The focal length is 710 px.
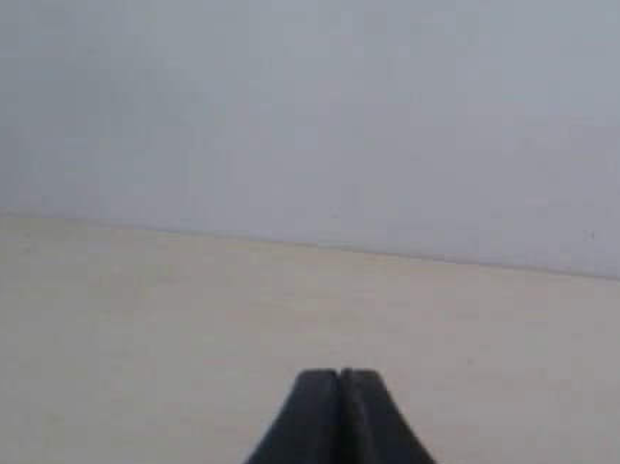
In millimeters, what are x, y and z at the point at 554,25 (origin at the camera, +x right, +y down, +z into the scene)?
(204, -173, 586)

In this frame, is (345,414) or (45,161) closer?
(345,414)

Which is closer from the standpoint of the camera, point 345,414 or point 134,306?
point 345,414

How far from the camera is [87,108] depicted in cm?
65.5

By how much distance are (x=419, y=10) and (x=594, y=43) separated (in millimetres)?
152

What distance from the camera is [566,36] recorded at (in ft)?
1.936

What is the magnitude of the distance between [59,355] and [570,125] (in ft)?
1.531

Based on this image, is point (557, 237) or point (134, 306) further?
point (557, 237)

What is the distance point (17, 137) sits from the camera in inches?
26.67

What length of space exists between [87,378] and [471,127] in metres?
0.383

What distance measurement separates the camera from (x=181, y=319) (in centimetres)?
57.7

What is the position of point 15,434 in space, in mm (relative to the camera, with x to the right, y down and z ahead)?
(-182, 126, 450)

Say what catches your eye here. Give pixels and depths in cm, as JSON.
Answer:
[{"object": "table", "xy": [97, 336], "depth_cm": 54.8}]

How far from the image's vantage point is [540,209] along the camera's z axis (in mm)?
671

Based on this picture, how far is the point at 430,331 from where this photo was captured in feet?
1.909

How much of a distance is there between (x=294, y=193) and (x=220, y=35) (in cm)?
16.1

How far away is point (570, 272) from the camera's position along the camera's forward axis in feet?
2.308

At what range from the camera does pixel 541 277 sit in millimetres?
675
